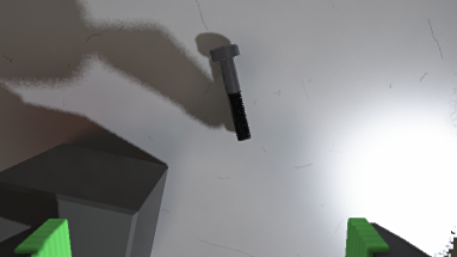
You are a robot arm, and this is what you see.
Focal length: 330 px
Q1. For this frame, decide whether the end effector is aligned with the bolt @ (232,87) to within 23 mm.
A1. No.

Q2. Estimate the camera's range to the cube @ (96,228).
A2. ~125 mm.

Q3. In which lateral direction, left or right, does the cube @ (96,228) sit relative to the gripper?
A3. Left.

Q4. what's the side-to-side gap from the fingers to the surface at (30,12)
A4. Left by 97 mm.

